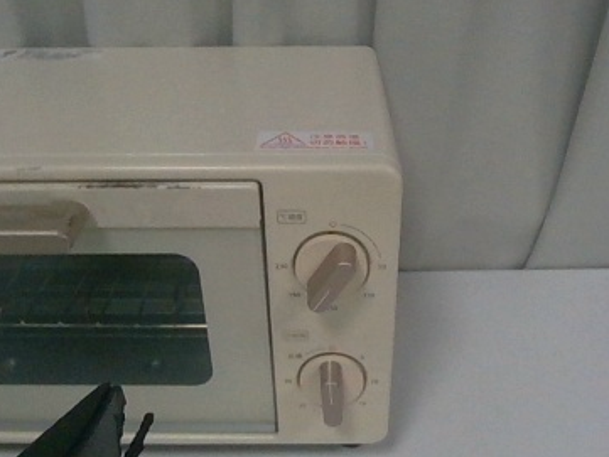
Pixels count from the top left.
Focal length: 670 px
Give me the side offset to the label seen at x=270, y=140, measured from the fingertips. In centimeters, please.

Left: 3.0 cm

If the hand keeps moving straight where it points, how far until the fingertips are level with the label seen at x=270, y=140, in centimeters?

22.4 cm

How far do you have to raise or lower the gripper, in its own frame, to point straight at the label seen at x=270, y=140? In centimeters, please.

Down: 5.1 cm

